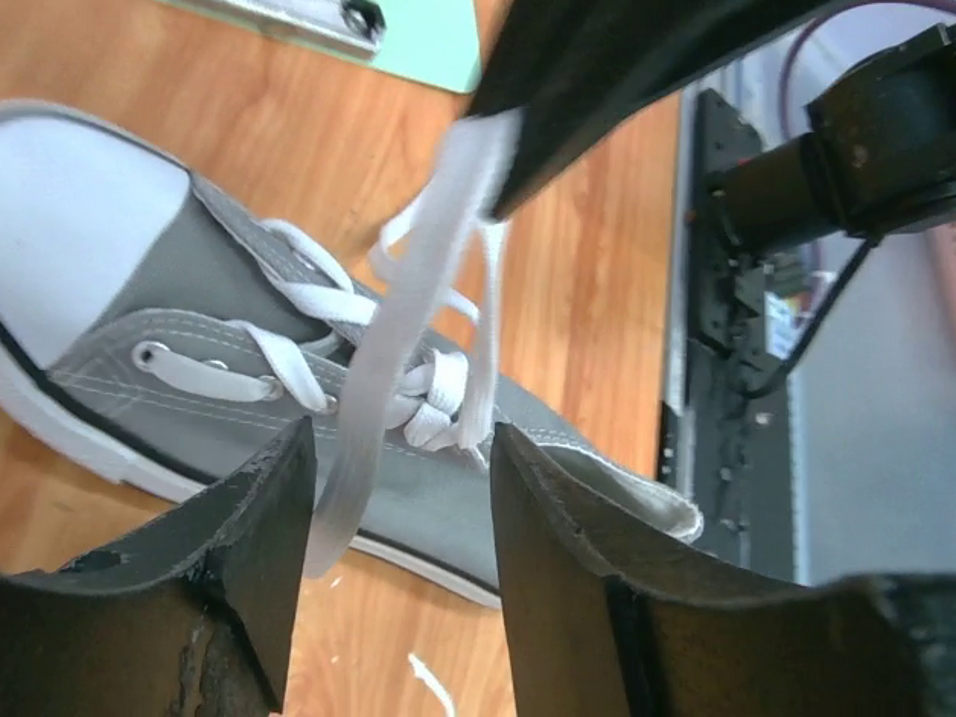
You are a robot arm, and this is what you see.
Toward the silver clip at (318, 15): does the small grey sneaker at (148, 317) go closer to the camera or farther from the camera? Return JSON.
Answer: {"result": "farther"}
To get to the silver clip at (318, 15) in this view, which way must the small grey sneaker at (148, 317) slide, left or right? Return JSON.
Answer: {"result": "right"}
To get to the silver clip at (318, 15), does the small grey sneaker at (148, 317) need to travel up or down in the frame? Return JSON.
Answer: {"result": "up"}
